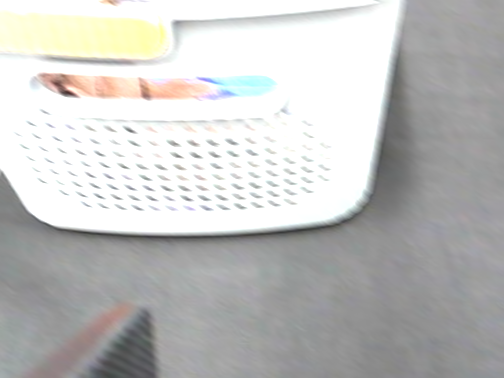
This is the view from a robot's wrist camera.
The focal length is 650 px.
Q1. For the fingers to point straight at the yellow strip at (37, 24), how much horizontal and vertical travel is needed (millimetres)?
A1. left by 125 mm, up by 32 mm

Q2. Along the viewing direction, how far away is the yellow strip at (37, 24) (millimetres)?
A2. 280 mm

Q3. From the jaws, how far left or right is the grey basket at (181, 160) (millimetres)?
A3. left by 85 mm

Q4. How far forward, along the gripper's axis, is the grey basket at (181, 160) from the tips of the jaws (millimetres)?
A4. 248 mm

